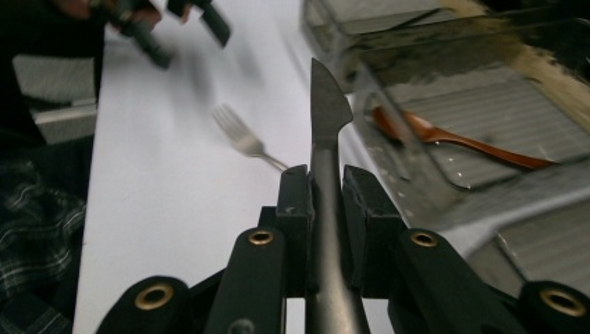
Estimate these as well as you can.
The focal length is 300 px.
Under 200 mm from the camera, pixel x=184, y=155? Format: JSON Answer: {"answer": false}
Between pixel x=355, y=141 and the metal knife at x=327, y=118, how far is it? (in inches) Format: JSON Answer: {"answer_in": 7.0}
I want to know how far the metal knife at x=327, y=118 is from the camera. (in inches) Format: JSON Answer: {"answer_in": 5.4}
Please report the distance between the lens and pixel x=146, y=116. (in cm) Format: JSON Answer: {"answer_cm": 33.0}
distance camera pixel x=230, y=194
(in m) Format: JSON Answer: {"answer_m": 0.272}
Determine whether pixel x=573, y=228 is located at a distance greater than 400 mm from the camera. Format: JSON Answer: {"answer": false}
